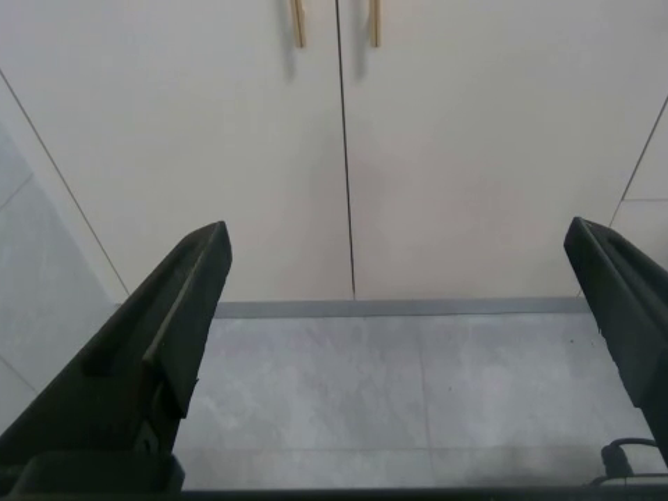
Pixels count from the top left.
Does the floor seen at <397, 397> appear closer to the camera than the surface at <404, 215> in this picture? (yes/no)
no
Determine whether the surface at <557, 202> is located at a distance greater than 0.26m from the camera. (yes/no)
yes
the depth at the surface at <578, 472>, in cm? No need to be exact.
66cm.
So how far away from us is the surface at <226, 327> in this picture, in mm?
Somewhere near 894mm.
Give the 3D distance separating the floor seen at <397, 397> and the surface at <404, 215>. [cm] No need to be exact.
It's about 33cm.
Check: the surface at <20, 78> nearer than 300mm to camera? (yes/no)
no
